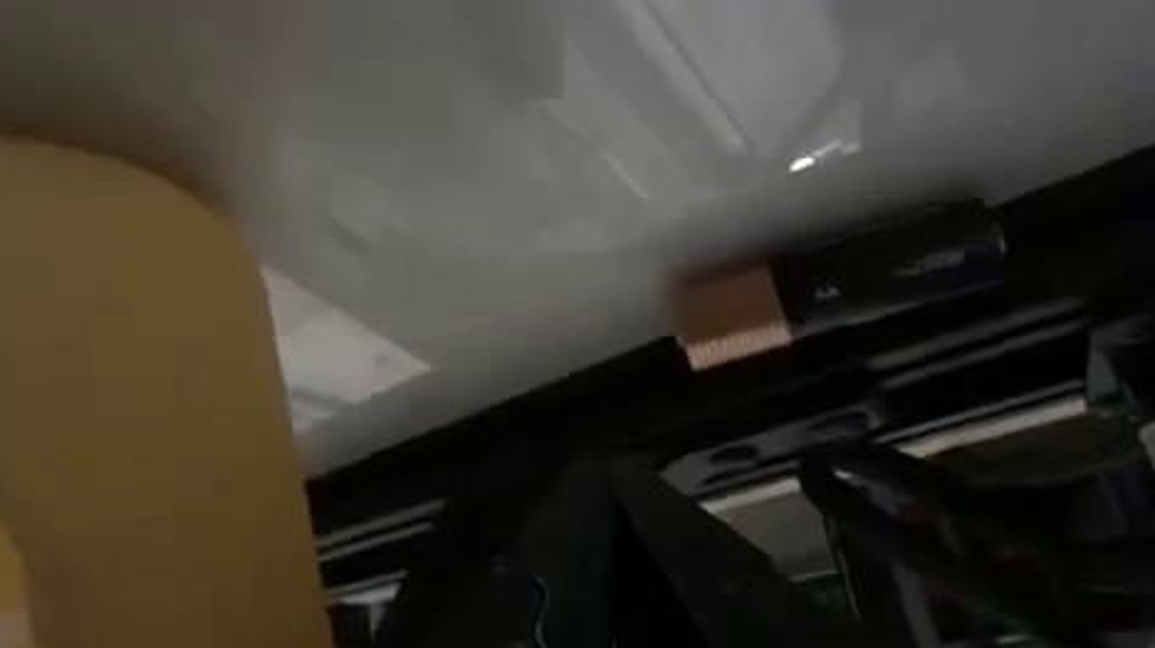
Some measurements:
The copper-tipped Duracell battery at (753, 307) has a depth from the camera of 11.9cm.
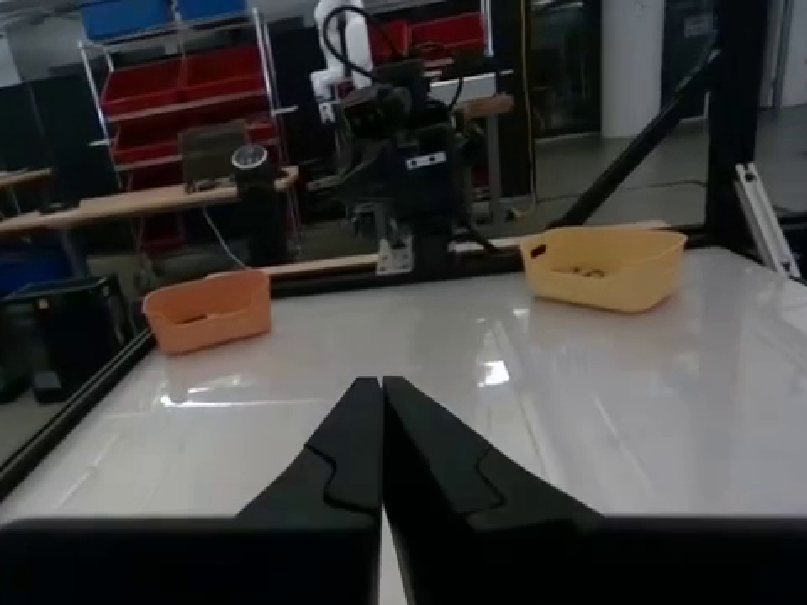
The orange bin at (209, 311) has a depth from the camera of 69.6cm.
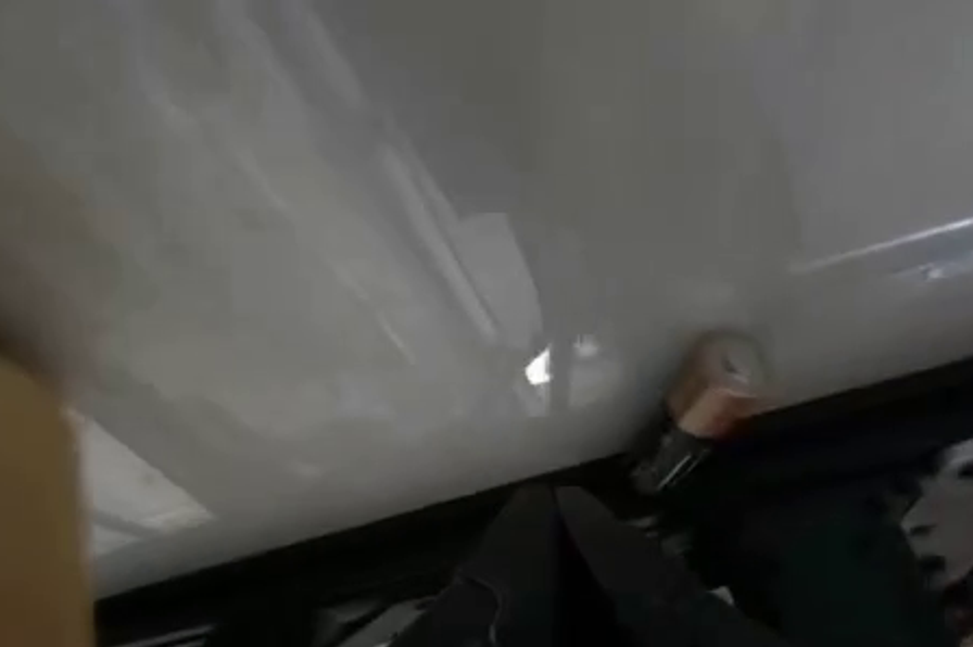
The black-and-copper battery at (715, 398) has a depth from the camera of 13.3cm.
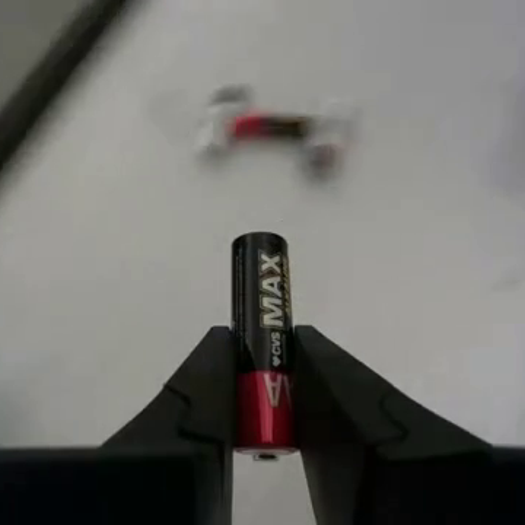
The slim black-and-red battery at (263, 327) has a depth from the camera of 9.7cm.
